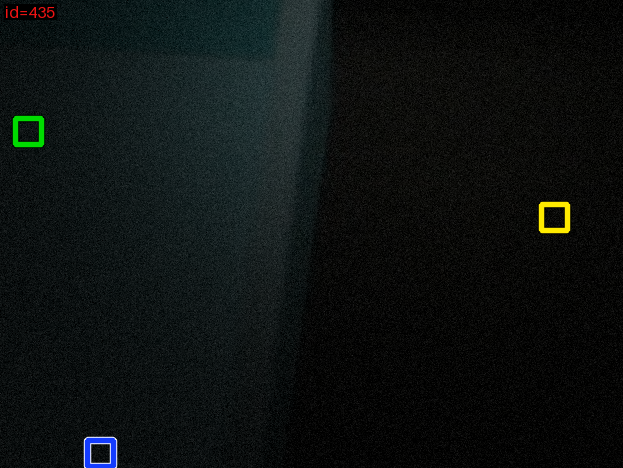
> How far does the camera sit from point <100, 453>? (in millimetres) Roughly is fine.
222
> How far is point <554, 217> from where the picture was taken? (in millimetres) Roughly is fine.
662
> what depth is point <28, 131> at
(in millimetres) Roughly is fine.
230
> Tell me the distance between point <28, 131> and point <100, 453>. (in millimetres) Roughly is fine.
78
